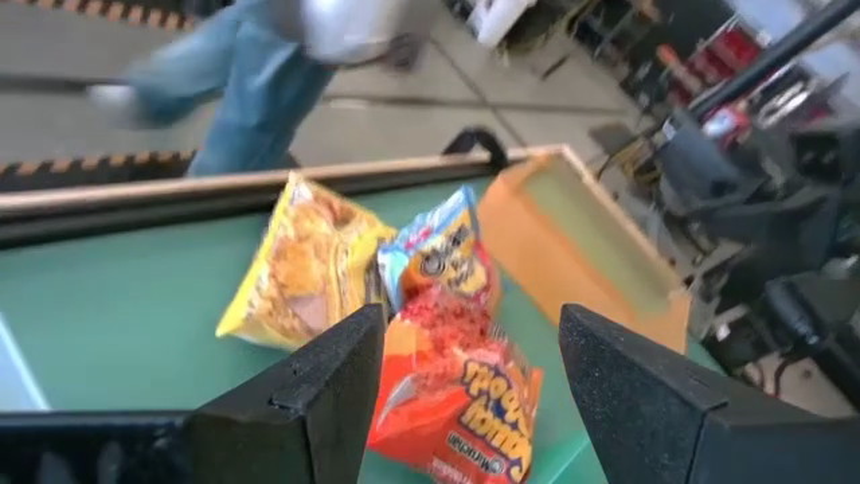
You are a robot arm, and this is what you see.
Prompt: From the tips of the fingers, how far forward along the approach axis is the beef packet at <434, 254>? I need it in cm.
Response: 19.7 cm.

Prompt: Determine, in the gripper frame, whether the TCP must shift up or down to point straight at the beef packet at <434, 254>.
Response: Down.

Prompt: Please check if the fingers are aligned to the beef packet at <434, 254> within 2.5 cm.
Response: No.

